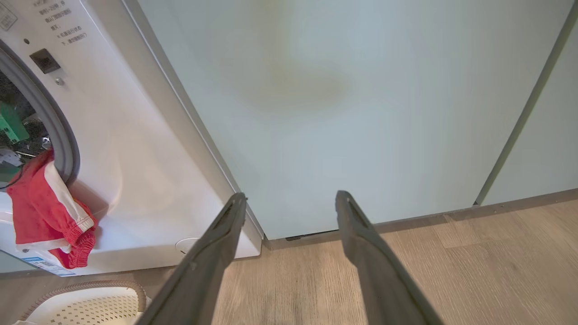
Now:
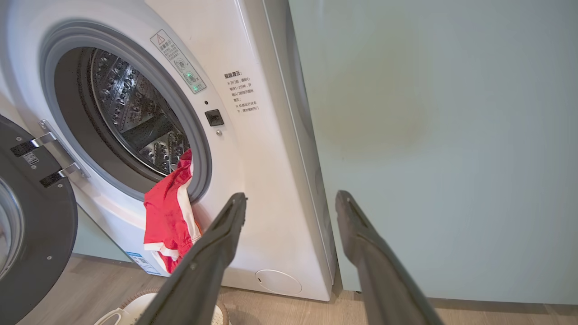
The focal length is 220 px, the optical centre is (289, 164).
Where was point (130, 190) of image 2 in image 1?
out of view
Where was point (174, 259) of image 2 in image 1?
[66, 251]
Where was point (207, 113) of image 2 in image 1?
[32, 55]
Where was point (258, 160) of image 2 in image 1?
[116, 109]
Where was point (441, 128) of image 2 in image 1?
[307, 38]
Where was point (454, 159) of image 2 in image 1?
[329, 75]
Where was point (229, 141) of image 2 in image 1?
[76, 91]
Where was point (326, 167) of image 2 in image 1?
[200, 105]
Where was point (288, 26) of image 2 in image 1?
out of view
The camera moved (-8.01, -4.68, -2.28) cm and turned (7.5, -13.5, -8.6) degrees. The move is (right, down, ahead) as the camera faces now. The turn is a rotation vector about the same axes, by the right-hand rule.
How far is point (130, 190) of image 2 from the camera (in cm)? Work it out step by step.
In image 1: out of view, so can't triangulate
Depth by eye ~ 46.6 cm
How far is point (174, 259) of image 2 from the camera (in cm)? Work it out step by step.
In image 1: (66, 251)
Lens distortion: too large to triangulate
Depth by eye ~ 46.3 cm
